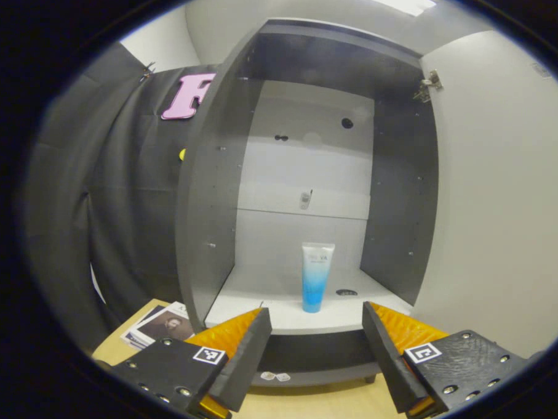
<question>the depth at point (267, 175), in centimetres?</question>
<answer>Approximately 53.6 centimetres.</answer>
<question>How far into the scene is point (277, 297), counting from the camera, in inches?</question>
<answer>Approximately 14.4 inches.</answer>
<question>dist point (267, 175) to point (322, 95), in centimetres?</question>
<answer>Approximately 35.7 centimetres.</answer>
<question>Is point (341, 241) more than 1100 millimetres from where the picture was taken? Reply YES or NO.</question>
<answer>NO.</answer>
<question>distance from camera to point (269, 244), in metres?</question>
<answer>Approximately 0.542 metres.</answer>
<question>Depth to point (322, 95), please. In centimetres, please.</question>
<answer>Approximately 53.5 centimetres.</answer>
